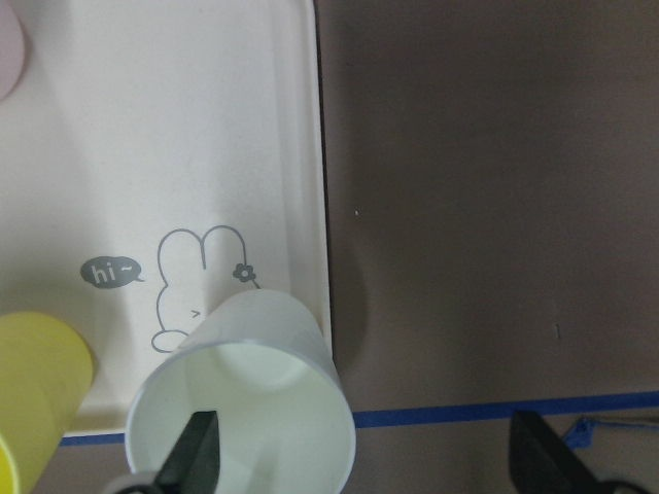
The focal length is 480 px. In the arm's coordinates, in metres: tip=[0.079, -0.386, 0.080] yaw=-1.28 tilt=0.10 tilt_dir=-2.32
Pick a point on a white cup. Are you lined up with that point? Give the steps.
White cup: pixel (254, 364)
Spot straight below the gripper: (349, 330)
Offset right in the image: about -0.048 m
Offset up in the image: about -0.015 m
Image right, in the arm's axes = (cos(yaw), sin(yaw)) = (cos(-1.28), sin(-1.28)) = (0.287, -0.958)
Image up, in the arm's axes = (-sin(yaw), cos(yaw)) = (0.958, 0.287)
Move = offset right * image right + offset up * image up = -0.048 * (0.287, -0.958) + (-0.015) * (0.958, 0.287) = (-0.028, 0.042) m
Goal = tip + move = (0.079, -0.386) + (-0.028, 0.042) = (0.051, -0.344) m
Distance to move = sqrt((-0.028)^2 + 0.042^2) = 0.050 m
Lined up (within 0.02 m)? 0.050 >= 0.02, so no
